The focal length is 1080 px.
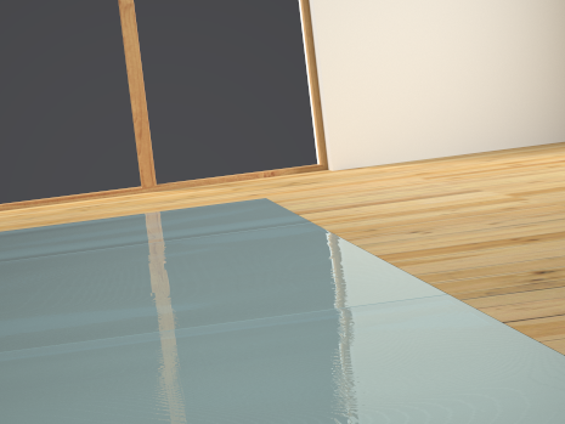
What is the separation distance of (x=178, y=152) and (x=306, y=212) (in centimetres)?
206

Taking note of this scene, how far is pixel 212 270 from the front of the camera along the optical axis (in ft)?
8.88

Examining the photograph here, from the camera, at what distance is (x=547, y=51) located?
5.87 meters

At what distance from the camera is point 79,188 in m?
5.71

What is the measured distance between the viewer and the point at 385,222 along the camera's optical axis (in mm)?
3283

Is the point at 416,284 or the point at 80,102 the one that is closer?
the point at 416,284

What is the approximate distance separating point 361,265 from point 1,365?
963 millimetres

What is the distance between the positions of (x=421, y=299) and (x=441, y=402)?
678mm

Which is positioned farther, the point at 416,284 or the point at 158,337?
the point at 416,284

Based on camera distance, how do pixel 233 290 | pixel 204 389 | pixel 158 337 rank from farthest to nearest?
pixel 233 290 > pixel 158 337 > pixel 204 389

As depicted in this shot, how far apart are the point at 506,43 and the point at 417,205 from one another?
8.11 ft

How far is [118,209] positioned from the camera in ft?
16.0

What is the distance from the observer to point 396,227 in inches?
124

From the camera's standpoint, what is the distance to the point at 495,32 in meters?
5.83

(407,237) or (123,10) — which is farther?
(123,10)

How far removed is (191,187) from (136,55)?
765mm

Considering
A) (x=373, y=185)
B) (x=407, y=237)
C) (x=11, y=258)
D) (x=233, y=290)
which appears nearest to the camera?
(x=233, y=290)

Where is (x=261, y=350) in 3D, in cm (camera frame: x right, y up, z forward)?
(-3, -23, 177)

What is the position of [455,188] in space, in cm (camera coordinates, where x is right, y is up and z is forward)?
(63, 9, 407)

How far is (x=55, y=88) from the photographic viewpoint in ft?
18.5

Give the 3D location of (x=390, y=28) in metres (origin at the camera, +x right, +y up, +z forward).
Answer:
(0.56, 0.97, 5.74)

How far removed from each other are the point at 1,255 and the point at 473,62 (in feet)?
10.3

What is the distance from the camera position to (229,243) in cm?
320
